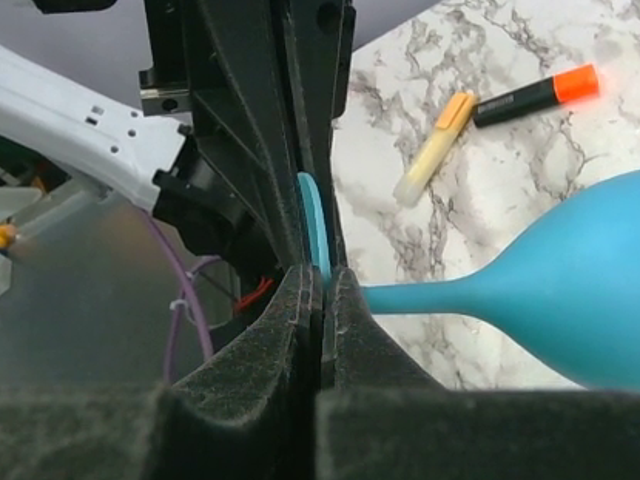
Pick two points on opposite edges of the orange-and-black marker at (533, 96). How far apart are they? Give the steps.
True span ≈ 10.5 cm
Edge pixels: (473, 115), (597, 77)
Span in the image = √((597 - 473)² + (115 - 77)²) = 130 px
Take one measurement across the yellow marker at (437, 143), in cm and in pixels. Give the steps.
True span ≈ 11.8 cm
Edge pixels: (400, 203), (469, 94)
Span in the image = √((469 - 400)² + (203 - 94)²) = 129 px
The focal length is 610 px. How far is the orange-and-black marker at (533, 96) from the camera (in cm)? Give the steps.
Depth = focal length · true span / span in the image = 610 · 10.5 / 130 = 49.3 cm
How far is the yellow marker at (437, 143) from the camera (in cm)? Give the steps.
Depth = focal length · true span / span in the image = 610 · 11.8 / 129 = 55.8 cm
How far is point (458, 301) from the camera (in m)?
0.18
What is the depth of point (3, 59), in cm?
43.6
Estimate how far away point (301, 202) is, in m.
0.18
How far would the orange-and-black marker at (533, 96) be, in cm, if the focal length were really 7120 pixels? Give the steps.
Depth = focal length · true span / span in the image = 7120 · 10.5 / 130 = 575.1 cm
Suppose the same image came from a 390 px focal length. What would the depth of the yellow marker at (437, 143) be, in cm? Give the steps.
Depth = focal length · true span / span in the image = 390 · 11.8 / 129 = 35.7 cm
